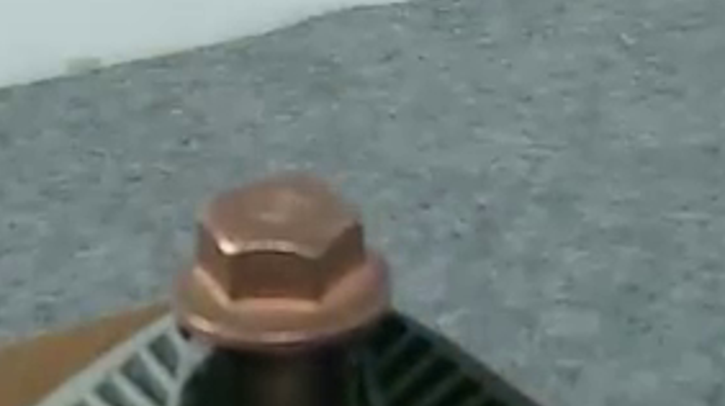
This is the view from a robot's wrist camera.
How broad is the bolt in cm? I'd say 1.8 centimetres.
